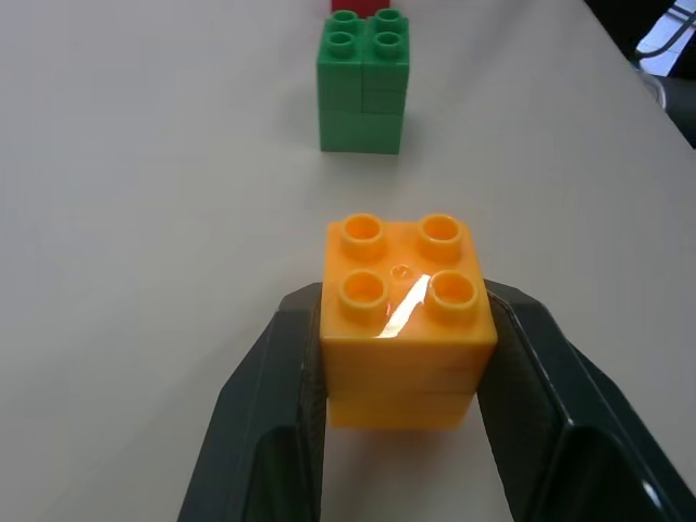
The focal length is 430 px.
depth to the surface at (318,293) ... 8.4 centimeters.
the surface at (589,364) depth estimate ... 6.4 centimeters.
3D dist the surface at (370,406) to the surface at (589,364) ... 4.4 centimeters.
line length the surface at (272,323) to the surface at (318,293) ... 1.4 centimeters.
